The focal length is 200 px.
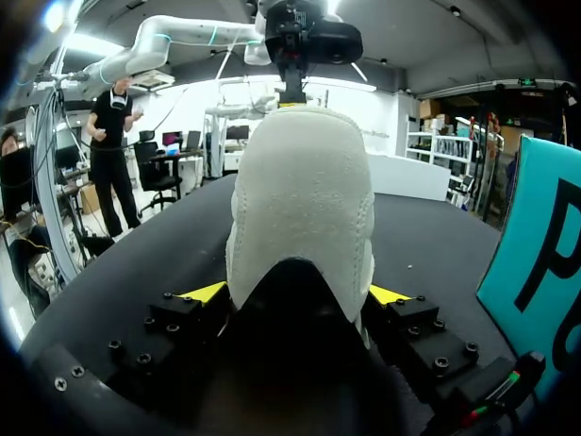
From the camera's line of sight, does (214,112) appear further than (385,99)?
No

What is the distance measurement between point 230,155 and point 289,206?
10.851 ft

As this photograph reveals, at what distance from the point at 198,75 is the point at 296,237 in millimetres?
5509

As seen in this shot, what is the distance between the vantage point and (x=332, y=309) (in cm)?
7.3

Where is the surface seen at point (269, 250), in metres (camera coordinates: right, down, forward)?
(-0.008, 0.013, 0.078)

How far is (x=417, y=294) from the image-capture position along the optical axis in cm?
13.8

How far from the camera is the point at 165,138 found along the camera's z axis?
3.788 meters

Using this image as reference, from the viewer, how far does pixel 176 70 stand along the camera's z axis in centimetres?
349.4

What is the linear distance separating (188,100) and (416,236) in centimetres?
540.0

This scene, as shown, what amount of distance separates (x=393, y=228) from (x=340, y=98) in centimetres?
486.7

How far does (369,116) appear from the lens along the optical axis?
13.638 feet

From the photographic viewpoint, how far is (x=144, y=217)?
208.5 centimetres

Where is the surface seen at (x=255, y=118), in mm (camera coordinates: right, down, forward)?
(-347, -959, 1744)

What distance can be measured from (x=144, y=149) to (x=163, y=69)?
3.214 metres

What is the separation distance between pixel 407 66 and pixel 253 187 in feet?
18.181

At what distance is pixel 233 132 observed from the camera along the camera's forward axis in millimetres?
3954

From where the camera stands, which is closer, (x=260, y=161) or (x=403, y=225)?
(x=260, y=161)

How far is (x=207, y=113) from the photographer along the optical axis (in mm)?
1712

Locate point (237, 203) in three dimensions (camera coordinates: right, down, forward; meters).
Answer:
(-0.023, -0.006, 0.083)

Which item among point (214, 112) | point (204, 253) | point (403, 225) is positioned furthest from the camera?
point (214, 112)

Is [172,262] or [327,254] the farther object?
[172,262]

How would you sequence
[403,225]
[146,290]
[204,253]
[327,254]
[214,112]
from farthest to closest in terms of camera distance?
[214,112]
[403,225]
[204,253]
[146,290]
[327,254]

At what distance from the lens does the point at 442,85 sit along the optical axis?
257.3cm
